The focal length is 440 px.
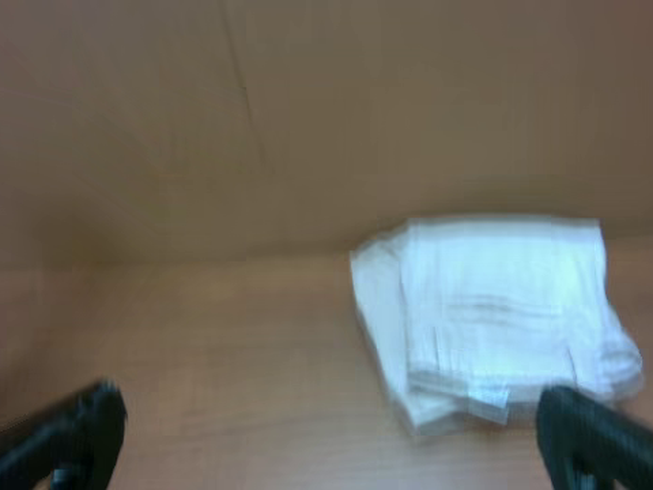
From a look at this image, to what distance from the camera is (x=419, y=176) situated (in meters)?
0.587

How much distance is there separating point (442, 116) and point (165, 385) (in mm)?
493

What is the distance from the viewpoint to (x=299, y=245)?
0.697 meters

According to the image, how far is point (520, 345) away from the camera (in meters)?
0.476

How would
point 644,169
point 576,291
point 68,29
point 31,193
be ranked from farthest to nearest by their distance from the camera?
point 31,193 > point 644,169 > point 576,291 > point 68,29

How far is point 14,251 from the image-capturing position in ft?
2.406

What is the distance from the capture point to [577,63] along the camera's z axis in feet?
1.536

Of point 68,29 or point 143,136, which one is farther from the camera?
point 143,136

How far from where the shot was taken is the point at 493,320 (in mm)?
500

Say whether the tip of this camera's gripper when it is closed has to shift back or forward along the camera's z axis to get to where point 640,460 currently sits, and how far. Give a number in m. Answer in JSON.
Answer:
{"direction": "back", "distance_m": 0.031}

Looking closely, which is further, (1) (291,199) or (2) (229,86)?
(1) (291,199)

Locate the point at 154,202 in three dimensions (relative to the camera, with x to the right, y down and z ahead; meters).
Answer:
(-0.245, -0.061, 0.630)

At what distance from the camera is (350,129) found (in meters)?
0.537

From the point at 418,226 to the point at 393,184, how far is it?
0.078 meters

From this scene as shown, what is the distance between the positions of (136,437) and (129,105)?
400mm

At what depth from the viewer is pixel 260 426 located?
0.530m

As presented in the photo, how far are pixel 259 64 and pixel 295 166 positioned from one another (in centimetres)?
14.3

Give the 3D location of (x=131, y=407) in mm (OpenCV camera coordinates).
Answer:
(-252, 210, 570)

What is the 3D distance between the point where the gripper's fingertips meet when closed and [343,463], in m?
0.444

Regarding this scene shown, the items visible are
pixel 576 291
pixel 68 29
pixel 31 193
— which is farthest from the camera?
pixel 31 193

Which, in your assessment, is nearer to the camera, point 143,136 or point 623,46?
point 623,46

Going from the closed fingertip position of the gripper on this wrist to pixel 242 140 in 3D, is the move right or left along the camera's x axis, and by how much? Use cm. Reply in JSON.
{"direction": "left", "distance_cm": 10.5}

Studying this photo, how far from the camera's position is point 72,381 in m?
0.609

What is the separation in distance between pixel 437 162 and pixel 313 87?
189mm

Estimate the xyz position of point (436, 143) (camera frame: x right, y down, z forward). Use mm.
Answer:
(137, -126, 548)

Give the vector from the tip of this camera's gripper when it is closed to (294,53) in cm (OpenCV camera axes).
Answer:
(-3.4, -23.7, 37.1)

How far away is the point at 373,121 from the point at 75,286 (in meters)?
0.567
